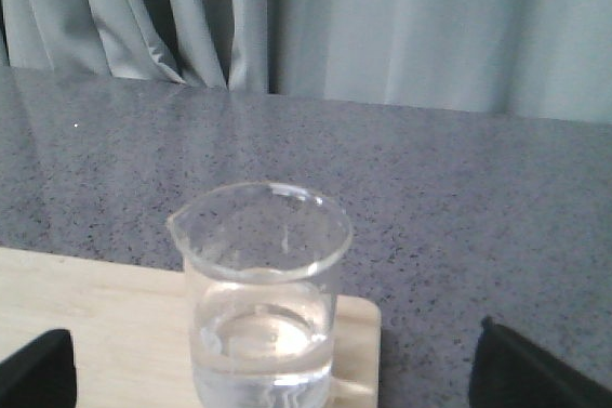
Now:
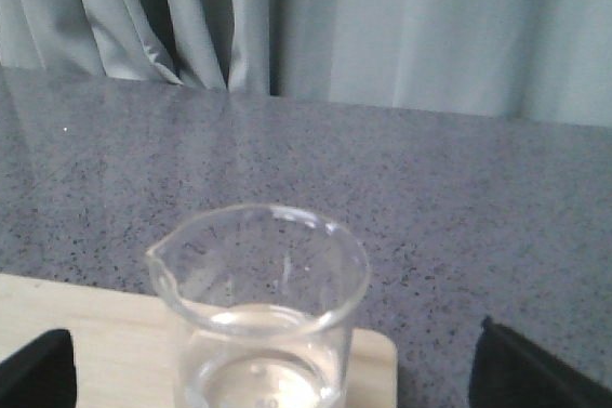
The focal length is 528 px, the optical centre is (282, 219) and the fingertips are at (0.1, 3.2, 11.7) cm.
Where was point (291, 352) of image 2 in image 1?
[288, 308]
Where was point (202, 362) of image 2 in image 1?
[214, 315]
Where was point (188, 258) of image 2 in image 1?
[201, 226]
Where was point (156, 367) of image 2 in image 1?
[172, 327]
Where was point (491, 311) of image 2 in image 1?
[468, 285]
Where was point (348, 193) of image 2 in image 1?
[341, 182]
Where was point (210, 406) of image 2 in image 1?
[221, 343]
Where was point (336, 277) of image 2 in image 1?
[325, 242]
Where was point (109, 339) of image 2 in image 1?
[129, 304]
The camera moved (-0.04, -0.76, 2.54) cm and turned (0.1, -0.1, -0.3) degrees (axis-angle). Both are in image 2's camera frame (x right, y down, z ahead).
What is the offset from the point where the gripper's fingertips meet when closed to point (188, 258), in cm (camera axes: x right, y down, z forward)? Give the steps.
In image 1: (201, 226)
Lens distortion: small
Without the rotation = (201, 226) rotated by (-0.1, 0.1, 0.3) degrees = (202, 226)
Disparity in y = 226 - 258 = -32 px
Pixels from centre = 226 - 219 = 7 px
Depth = (focal length * move down - pixels from centre * move ahead) / disparity = (528 * (-0.76) - 7 * 2.54) / (-32) = (-401.28 - 17.78) / (-32) = -419.06 / (-32) = 13.1 cm
Right of the camera = (x - centre x) * depth / focal length = (188 - 282) * 13.1 / 528 = -2.3 cm
Down from the camera = (y - centre y) * depth / focal length = (258 - 219) * 13.1 / 528 = 1.0 cm
Offset = (right, down, depth) - fingertips = (-2.3, 1.0, 13.1) - (0.1, 3.2, 11.7) = (-2.4, -2.2, 1.4) cm
Between the fingers? no
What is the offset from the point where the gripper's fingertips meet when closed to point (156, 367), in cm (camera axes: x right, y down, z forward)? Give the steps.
In image 1: (172, 327)
Lens distortion: small
Without the rotation = (172, 327) rotated by (-0.1, 0.1, 0.3) degrees = (172, 327)
Disparity in y = 327 - 367 = -40 px
Pixels from centre = 327 - 219 = 108 px
Depth = (focal length * move down - pixels from centre * move ahead) / disparity = (528 * (-0.76) - 108 * 2.54) / (-40) = (-401.28 - 274.32) / (-40) = -675.6 / (-40) = 16.9 cm
Right of the camera = (x - centre x) * depth / focal length = (156 - 282) * 16.9 / 528 = -4.0 cm
Down from the camera = (y - centre y) * depth / focal length = (367 - 219) * 16.9 / 528 = 4.7 cm
Offset = (right, down, depth) - fingertips = (-4.0, 4.7, 16.9) - (0.1, 3.2, 11.7) = (-4.1, 1.5, 5.2) cm
Between the fingers? no
